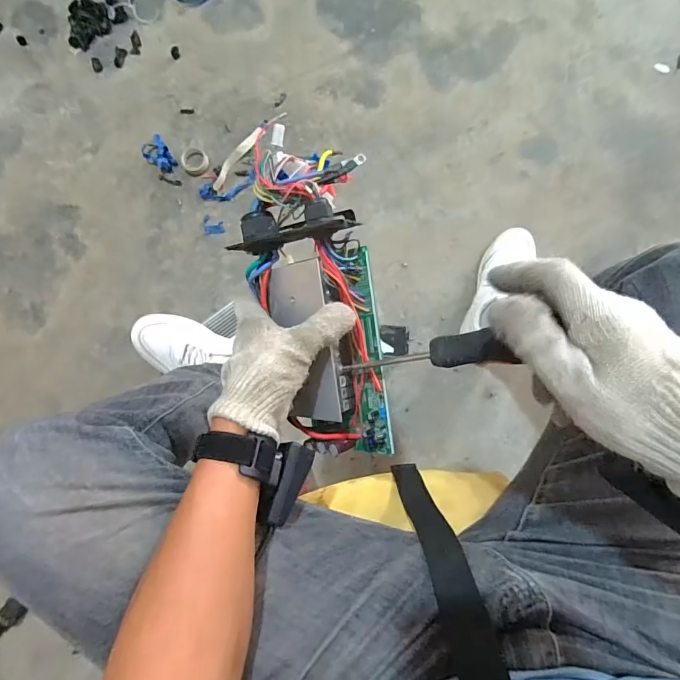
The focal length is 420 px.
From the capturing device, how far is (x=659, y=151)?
89.5 cm

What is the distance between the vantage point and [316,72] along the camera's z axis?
0.892 meters

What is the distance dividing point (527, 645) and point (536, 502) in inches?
5.41

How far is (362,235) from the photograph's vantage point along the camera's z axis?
0.860 meters

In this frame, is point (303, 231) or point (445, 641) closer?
point (445, 641)

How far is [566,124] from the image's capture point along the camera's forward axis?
2.902 feet

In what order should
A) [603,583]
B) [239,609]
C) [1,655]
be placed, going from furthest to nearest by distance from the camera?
[1,655]
[603,583]
[239,609]

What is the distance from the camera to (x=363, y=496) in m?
0.491

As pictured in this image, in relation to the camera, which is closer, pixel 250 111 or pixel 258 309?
pixel 258 309

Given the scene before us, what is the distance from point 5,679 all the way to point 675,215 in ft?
5.327

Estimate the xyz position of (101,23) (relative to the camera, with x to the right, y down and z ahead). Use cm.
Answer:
(-48.8, -64.9, 87.0)

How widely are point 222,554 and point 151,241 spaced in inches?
28.47

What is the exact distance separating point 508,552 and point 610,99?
0.937m

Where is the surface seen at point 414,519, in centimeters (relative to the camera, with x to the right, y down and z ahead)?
(7.3, 17.5, 41.4)

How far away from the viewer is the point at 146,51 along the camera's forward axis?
2.888 feet

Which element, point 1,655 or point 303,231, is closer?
point 303,231

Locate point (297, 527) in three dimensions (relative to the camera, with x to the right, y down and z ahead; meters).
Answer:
(-0.038, 0.167, 0.376)

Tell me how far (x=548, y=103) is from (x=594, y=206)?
235 millimetres

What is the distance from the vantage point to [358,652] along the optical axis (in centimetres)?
31.2

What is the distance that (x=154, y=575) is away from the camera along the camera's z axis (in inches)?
11.11

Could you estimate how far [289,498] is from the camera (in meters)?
0.366

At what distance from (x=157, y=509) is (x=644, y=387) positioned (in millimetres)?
341

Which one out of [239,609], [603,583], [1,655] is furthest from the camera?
[1,655]
